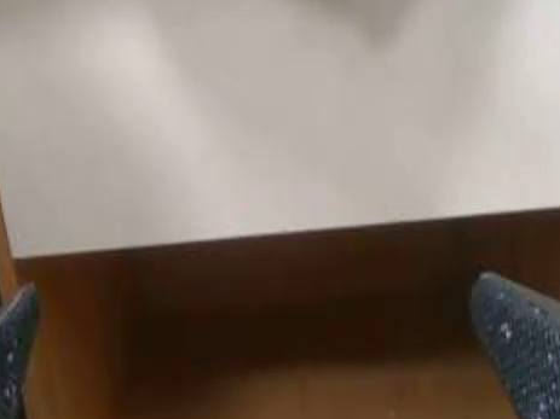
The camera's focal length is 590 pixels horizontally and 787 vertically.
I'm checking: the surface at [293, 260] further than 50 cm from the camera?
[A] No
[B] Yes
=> B
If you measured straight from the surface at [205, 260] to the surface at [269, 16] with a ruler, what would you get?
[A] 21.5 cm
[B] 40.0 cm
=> B
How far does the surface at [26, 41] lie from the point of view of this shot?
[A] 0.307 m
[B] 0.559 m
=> A
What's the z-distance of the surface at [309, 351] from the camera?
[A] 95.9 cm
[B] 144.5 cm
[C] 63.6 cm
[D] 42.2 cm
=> C
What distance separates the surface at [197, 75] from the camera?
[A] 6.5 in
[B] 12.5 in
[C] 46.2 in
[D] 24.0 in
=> B
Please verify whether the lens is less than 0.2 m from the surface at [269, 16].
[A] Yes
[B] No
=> B
